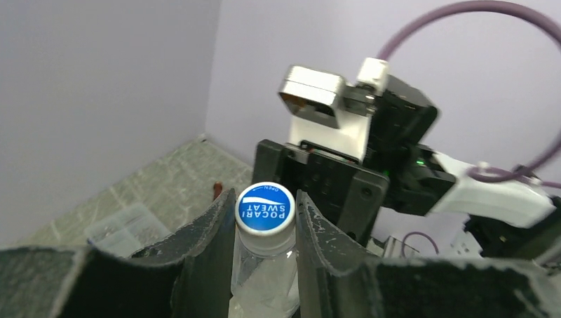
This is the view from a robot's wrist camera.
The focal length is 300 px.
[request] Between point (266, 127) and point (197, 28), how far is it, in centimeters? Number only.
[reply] 33.5
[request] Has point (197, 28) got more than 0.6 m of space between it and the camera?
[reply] Yes
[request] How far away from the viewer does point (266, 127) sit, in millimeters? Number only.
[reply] 945
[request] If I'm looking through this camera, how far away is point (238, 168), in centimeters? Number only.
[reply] 98.0
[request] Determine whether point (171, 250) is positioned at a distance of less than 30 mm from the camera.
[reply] No
